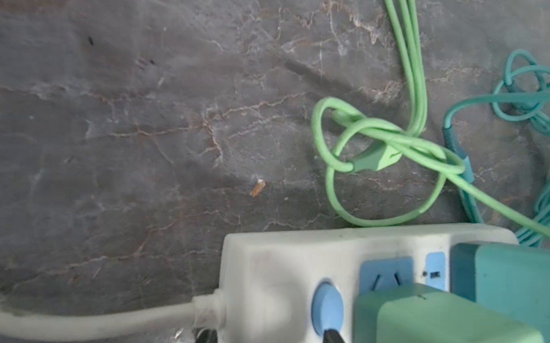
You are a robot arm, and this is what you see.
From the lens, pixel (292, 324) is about 98 mm away.
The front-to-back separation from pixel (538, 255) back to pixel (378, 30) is 51 mm.
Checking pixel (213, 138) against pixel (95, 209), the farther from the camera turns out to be pixel (213, 138).
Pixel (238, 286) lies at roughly 95 mm from the camera.
